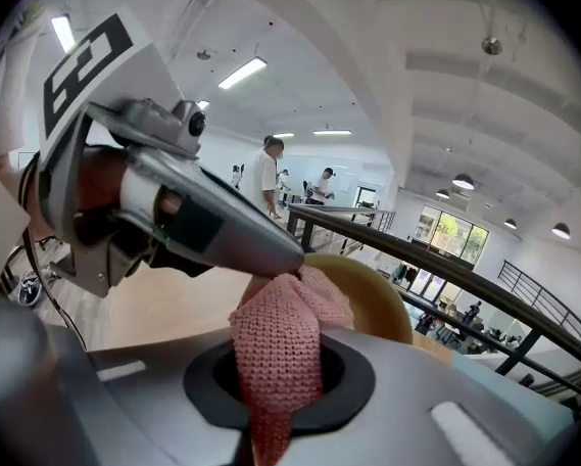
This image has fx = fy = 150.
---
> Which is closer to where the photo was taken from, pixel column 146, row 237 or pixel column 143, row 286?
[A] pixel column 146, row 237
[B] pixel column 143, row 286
A
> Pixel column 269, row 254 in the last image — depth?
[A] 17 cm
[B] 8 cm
B
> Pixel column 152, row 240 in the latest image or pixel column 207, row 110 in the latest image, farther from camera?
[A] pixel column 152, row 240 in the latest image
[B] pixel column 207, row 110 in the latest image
B
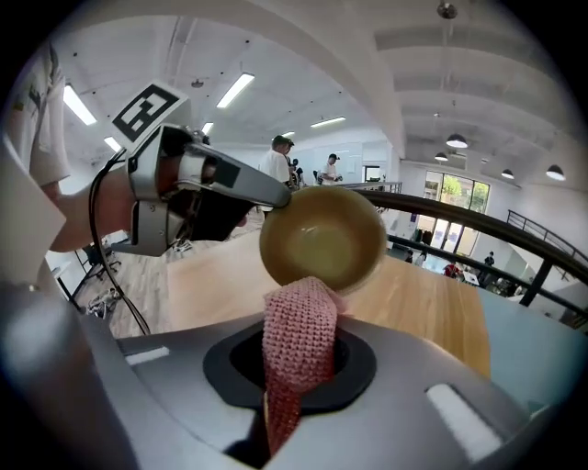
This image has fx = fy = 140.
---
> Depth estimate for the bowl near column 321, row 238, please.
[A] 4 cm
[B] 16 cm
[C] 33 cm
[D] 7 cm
B
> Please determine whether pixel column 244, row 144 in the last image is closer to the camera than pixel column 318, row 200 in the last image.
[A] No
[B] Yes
A
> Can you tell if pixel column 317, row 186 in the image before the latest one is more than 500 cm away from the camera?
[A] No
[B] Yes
A
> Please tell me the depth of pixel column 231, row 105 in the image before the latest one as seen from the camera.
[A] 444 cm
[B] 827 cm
A
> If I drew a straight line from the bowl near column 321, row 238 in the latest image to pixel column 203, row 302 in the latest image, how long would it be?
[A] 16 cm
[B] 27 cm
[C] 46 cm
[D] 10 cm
C
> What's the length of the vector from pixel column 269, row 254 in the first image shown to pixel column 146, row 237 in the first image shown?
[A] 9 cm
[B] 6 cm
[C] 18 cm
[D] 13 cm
A
